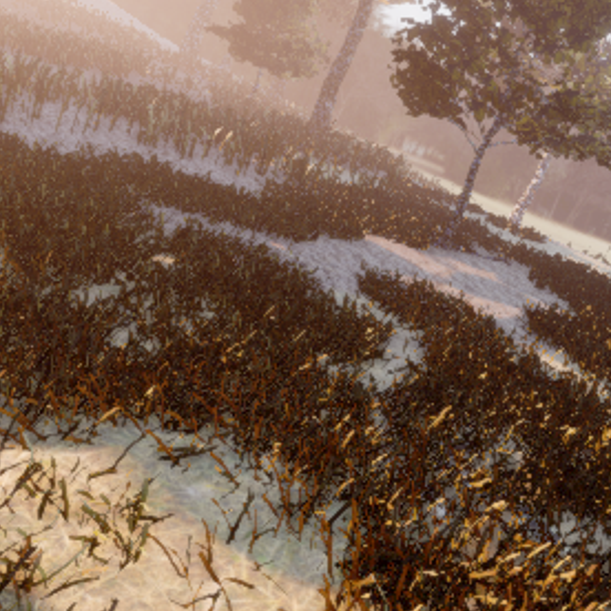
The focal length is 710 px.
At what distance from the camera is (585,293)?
743 inches

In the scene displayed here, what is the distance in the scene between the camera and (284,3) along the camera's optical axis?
37889 mm

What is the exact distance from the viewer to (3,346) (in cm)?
682

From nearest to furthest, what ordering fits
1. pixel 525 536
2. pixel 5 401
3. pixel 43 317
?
1. pixel 5 401
2. pixel 525 536
3. pixel 43 317

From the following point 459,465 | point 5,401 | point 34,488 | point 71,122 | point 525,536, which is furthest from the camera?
point 71,122

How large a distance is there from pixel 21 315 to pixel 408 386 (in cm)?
424

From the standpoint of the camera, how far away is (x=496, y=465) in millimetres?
7484

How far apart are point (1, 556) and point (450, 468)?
401 centimetres

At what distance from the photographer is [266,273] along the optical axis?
35.1 feet

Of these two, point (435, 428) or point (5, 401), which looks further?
point (435, 428)

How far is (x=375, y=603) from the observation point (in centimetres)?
500

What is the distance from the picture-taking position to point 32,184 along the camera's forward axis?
12005mm

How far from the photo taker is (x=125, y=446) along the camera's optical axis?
618 cm

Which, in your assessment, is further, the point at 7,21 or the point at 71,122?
the point at 7,21

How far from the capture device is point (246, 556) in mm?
5280

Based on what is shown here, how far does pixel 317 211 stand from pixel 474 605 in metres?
11.9

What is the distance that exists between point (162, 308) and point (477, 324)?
19.4ft

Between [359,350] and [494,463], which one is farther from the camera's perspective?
[359,350]

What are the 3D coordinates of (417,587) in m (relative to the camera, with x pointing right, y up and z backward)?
(0.84, -2.03, -5.17)

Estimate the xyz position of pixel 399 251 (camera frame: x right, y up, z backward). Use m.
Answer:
(2.41, 1.36, -17.24)

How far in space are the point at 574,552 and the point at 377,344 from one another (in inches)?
168

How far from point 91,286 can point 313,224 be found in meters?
7.93

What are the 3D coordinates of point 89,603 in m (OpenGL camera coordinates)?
(-1.23, -1.75, -4.56)
